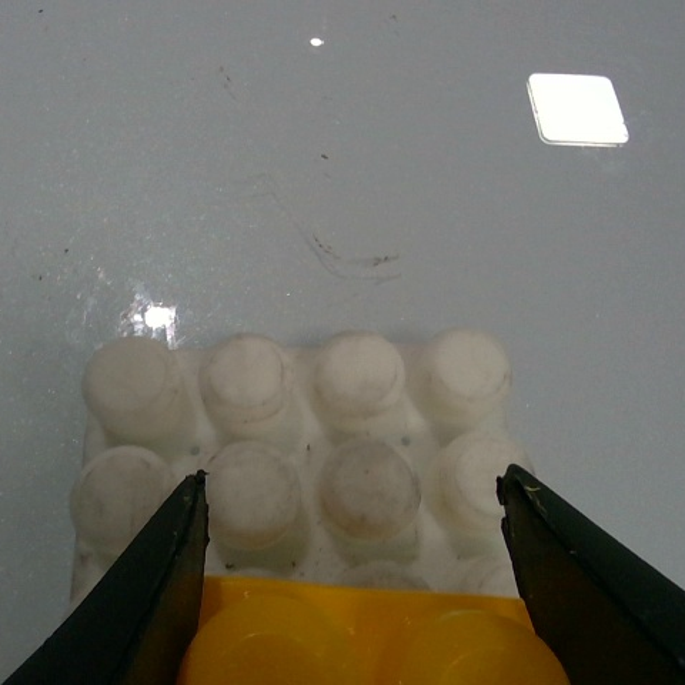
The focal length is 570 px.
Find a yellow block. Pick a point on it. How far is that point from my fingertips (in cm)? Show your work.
Where the fingertips would meet: at (336, 471), depth: about 10.2 cm
Yellow block: at (358, 645), depth: about 8.0 cm
Ahead = object depth - fingertip depth = 8.0 - 10.2 = -2.2 cm
Right of the fingertips: about 0.1 cm
Down from the fingertips: about 2.0 cm
Straight-line distance = sqrt(ahead^2 + right^2 + down^2) = sqrt((-2.2)^2 + 0.1^2 + 2.0^2) = 3.0 cm
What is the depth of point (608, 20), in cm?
27.7
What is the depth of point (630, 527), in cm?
16.7
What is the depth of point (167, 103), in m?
0.237
